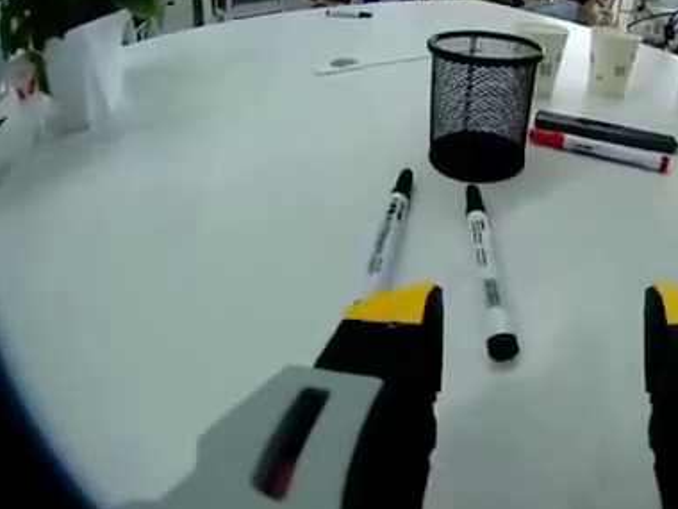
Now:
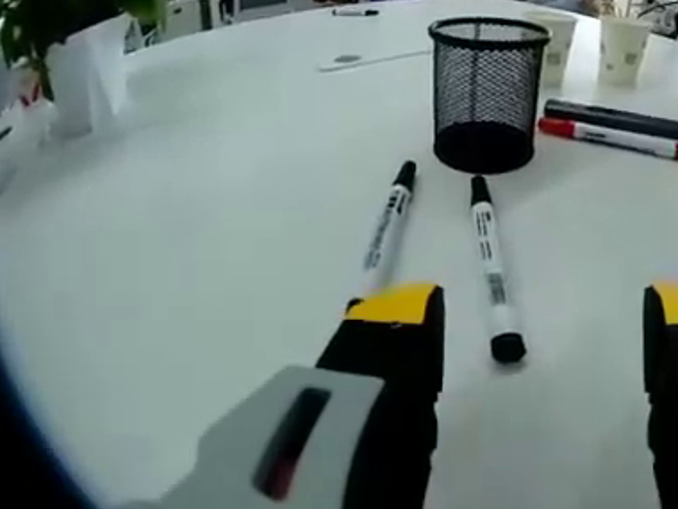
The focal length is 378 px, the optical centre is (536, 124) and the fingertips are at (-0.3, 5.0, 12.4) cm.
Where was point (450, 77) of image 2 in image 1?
[446, 90]
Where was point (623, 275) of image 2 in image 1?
[614, 282]
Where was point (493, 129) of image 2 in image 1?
[485, 139]
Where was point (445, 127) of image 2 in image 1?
[440, 137]
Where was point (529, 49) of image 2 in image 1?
[522, 65]
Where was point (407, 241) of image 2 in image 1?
[406, 247]
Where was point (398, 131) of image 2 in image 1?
[394, 138]
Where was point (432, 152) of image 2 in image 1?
[428, 160]
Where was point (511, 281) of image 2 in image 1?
[505, 286]
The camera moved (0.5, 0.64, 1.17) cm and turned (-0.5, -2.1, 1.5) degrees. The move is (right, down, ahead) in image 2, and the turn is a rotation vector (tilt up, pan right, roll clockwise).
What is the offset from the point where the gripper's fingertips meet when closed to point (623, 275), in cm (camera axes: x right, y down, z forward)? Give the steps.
Match in image 1: (614, 282)
Lens distortion: too large to triangulate
Estimated depth ≈ 19.1 cm
Right of the camera ≈ 4.8 cm
Down from the camera ≈ 8.2 cm
From the fingertips = (right, down, depth) − fingertips = (4.8, 8.2, 19.1) − (-0.3, 5.0, 12.4) = (5.1, 3.2, 6.7) cm
Is that point where the fingertips would close? no
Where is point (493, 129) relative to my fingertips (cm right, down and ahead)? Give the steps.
Match in image 1: (485, 139)
Lens distortion: small
Corrected for the turn = (485, 139) rotated by (0.5, 2.1, -1.5) degrees = (499, 137)
Disparity in y = 137 − 129 = 8 px, too small to triangulate
Estimated depth ≈ 25.9 cm
Right of the camera = (x − centre x) × depth ÷ focal length = (493 − 536) × 25.9 ÷ 378 = -2.9 cm
Down from the camera = (y − centre y) × depth ÷ focal length = (129 − 124) × 25.9 ÷ 378 = 0.3 cm
From the fingertips = (right, down, depth) − fingertips = (-2.9, 0.3, 25.9) − (-0.3, 5.0, 12.4) = (-2.6, -4.7, 13.5) cm
Is that point where the fingertips would close? no
